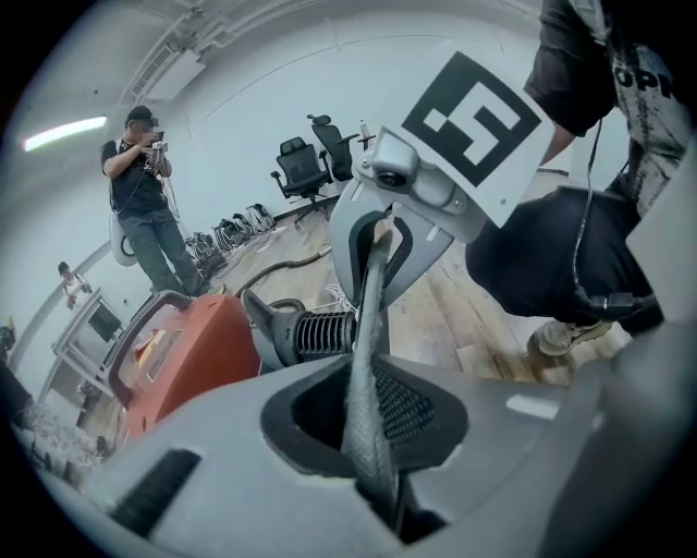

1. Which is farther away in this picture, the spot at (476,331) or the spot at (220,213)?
The spot at (220,213)
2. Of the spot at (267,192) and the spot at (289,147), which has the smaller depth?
The spot at (289,147)
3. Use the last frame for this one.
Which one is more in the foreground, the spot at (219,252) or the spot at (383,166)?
The spot at (383,166)
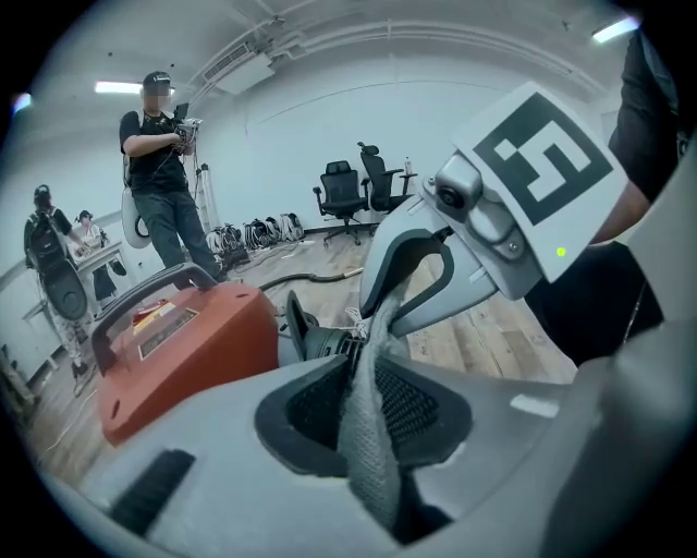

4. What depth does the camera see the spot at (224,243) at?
8.1 ft
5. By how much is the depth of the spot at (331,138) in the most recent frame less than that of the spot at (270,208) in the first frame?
1.4 ft
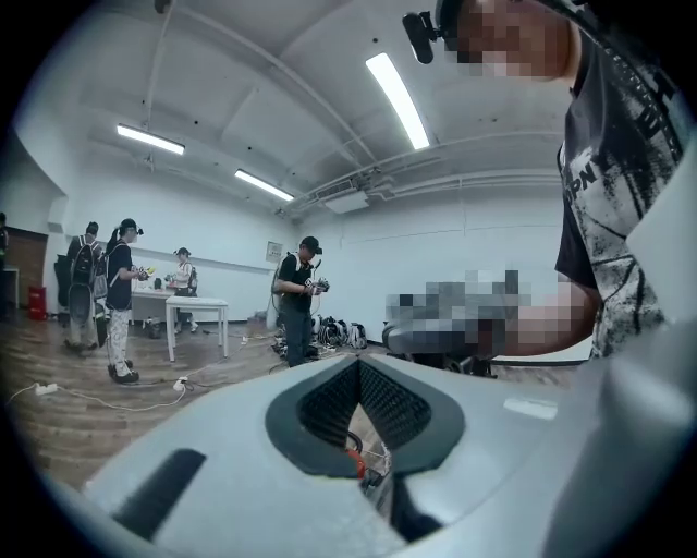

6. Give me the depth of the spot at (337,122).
6.4 ft
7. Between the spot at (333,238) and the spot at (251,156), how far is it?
8.4 ft
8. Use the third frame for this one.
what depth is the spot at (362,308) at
11.0 ft
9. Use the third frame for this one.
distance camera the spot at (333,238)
13.4 ft
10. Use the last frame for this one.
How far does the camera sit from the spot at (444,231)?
8.6 ft
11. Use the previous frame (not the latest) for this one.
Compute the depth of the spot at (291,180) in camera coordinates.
7.8 ft
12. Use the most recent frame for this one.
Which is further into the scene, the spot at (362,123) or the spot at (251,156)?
The spot at (251,156)
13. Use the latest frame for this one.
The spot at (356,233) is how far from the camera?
12.1 ft
